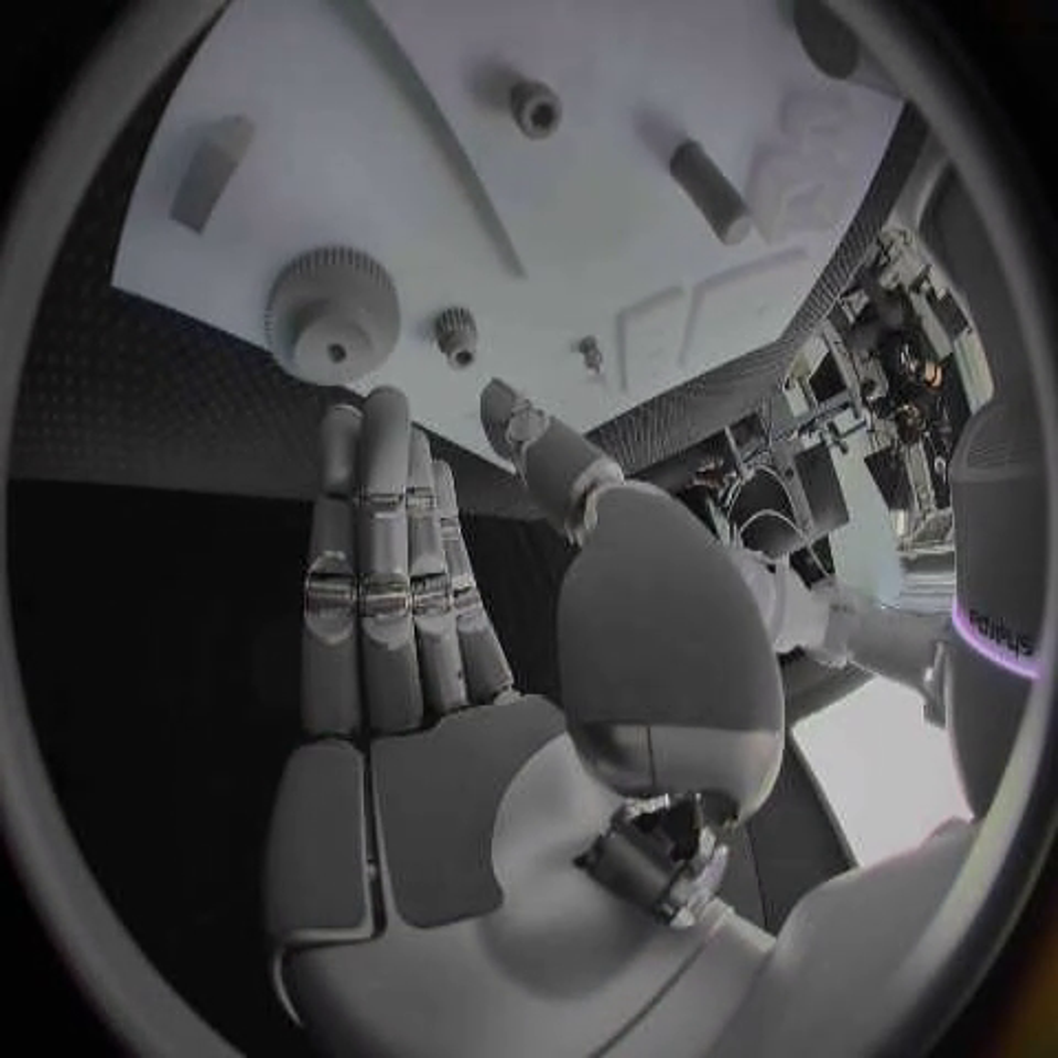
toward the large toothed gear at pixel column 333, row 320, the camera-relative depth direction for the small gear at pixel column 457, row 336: closer
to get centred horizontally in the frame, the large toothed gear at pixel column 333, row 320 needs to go right.
